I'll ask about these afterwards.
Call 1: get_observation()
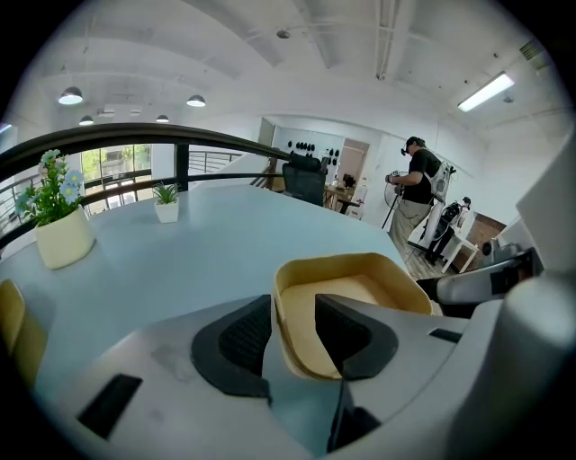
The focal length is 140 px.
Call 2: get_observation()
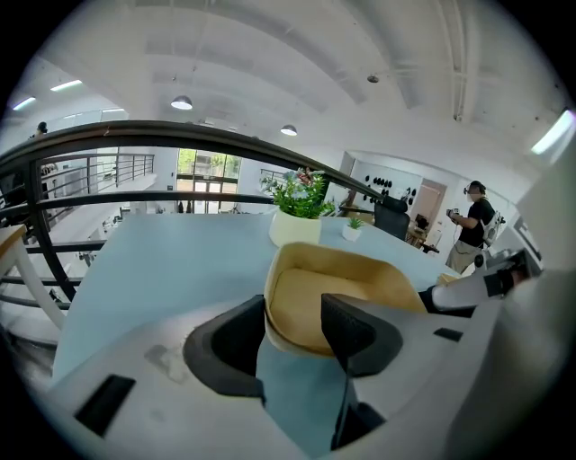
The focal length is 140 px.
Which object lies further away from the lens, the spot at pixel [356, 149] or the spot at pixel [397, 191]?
spot at pixel [397, 191]
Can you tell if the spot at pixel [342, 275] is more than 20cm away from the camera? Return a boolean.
false
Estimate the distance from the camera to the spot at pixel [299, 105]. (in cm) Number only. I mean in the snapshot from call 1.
258.4
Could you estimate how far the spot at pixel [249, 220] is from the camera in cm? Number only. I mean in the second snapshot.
41.2
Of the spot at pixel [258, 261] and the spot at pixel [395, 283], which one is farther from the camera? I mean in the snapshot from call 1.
spot at pixel [258, 261]
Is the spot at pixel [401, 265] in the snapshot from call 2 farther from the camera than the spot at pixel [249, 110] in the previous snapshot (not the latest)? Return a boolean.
false
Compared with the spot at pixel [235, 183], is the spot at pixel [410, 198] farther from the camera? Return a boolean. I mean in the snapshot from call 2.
false
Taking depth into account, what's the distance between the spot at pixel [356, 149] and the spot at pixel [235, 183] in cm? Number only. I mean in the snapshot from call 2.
558.3
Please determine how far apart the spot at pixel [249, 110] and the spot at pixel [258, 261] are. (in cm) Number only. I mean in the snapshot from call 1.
460.9
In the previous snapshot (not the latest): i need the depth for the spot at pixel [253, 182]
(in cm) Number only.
308.2
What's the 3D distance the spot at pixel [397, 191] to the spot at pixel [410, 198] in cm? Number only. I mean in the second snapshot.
52.2
